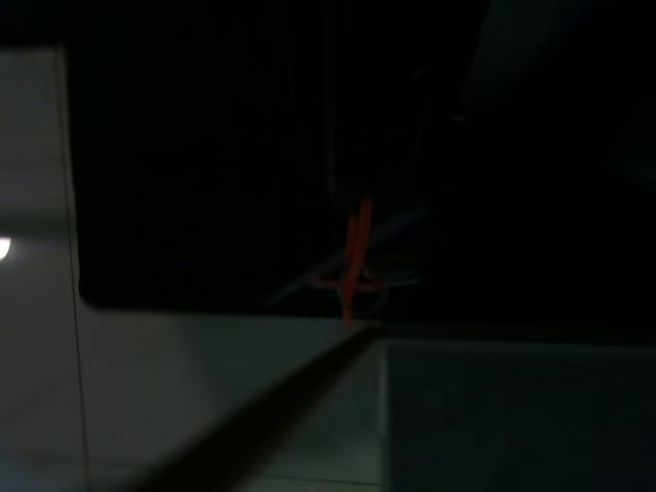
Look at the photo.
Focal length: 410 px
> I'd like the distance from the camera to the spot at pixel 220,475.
around 93 millimetres
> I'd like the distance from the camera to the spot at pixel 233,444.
around 109 millimetres
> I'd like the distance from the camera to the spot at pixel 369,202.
around 80 millimetres
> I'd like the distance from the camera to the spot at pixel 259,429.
around 160 millimetres
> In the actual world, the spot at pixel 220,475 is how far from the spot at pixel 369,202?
around 71 millimetres
